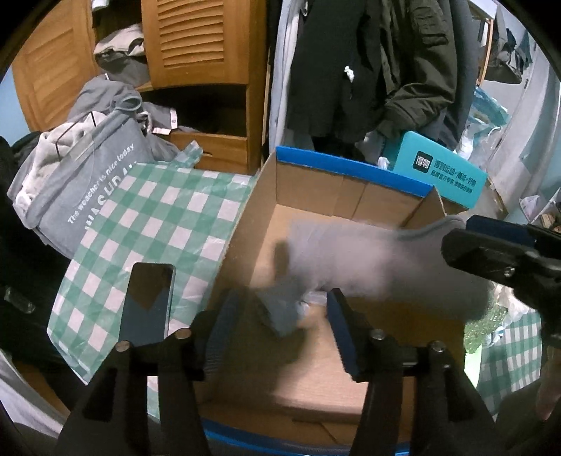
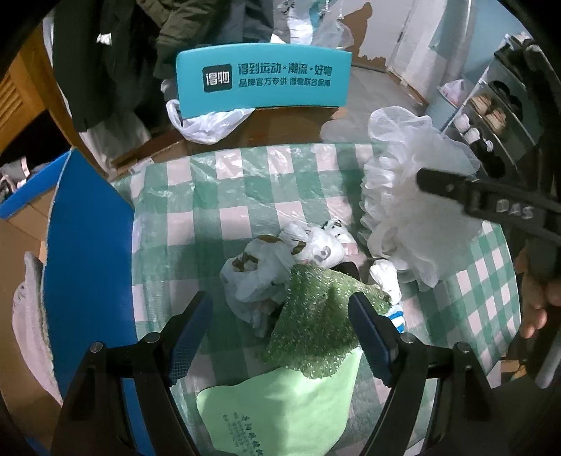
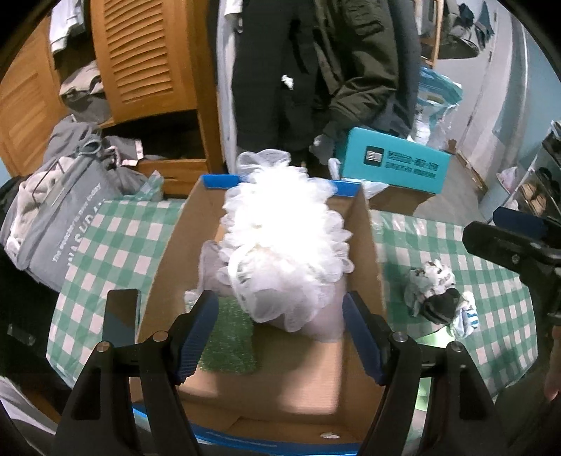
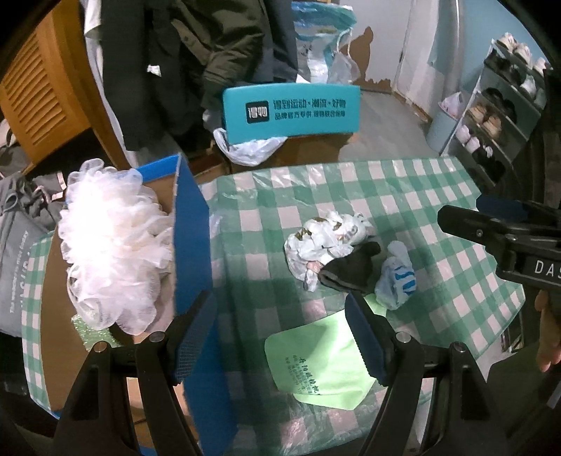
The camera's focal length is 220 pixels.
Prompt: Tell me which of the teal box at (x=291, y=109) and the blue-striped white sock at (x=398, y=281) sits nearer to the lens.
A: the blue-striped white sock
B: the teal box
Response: A

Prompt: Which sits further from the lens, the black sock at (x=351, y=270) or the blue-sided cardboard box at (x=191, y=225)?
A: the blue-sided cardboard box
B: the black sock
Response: B

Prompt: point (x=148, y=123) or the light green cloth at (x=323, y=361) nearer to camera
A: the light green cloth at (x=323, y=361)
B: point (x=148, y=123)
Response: A

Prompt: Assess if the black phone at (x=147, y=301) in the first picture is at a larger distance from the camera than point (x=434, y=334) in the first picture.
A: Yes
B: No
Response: A

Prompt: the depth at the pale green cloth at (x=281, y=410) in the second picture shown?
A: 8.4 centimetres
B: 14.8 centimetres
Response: B

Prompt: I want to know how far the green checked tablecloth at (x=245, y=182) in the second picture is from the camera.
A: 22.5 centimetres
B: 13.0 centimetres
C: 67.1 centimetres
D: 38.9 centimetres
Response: A

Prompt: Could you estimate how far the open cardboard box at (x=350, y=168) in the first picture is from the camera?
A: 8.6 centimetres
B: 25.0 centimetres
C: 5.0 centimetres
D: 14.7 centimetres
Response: B

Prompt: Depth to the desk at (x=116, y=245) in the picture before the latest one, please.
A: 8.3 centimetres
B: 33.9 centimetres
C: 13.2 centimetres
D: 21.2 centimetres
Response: B

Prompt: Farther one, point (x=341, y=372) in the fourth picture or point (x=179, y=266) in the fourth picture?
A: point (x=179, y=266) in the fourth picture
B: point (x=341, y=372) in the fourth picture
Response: B

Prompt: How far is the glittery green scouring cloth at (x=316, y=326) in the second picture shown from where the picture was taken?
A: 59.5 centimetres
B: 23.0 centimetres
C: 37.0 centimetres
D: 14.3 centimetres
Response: D

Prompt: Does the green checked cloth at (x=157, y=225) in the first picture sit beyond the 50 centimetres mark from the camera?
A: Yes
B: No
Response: B

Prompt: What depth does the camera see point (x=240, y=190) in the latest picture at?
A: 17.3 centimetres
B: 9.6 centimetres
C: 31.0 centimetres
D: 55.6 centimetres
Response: C

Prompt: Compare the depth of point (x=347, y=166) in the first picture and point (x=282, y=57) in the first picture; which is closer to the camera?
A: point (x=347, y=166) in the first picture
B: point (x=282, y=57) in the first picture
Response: A

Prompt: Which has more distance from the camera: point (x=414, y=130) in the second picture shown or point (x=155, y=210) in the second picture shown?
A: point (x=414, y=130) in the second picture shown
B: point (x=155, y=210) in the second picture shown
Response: B

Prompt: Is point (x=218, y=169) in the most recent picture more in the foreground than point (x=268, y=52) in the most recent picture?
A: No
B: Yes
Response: A

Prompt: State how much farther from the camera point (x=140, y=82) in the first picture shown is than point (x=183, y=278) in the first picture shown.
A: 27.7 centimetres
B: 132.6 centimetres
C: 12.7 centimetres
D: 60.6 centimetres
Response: A

